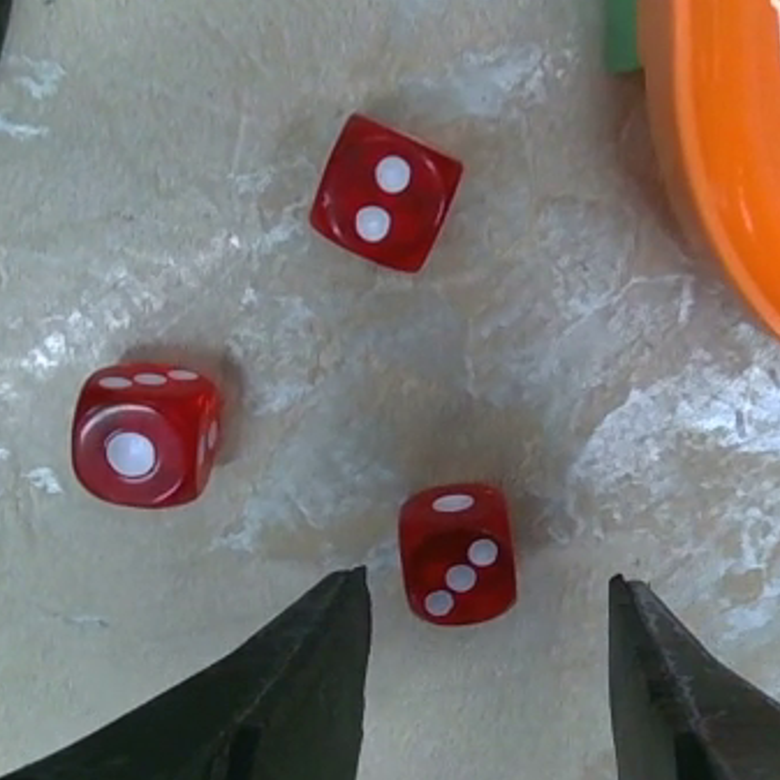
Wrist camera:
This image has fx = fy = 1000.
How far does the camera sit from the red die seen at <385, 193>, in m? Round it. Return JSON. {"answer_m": 0.13}
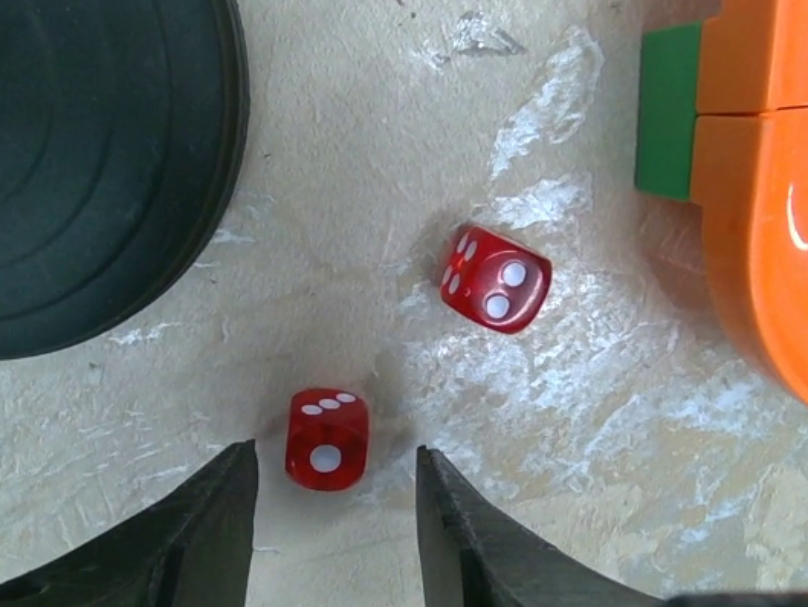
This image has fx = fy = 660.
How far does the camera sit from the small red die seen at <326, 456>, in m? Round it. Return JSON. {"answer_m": 0.14}
